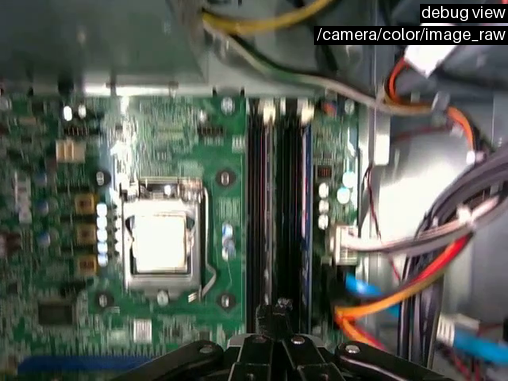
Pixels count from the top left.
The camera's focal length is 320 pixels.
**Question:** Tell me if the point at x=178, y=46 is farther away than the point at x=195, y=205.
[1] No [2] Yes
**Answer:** 1

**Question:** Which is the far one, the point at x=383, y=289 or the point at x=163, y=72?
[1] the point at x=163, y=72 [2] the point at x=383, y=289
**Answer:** 2

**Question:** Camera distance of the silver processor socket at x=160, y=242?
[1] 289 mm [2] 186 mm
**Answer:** 2

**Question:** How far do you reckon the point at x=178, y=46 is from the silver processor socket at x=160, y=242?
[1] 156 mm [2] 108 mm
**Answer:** 2

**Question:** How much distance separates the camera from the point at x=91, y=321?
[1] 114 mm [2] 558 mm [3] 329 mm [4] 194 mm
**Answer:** 4

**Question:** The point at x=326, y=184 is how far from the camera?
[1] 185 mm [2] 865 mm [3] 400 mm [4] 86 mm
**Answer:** 1

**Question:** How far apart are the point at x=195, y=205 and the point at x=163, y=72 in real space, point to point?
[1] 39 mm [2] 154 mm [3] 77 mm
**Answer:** 3

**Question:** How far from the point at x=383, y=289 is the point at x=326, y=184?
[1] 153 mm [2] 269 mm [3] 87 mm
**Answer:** 3

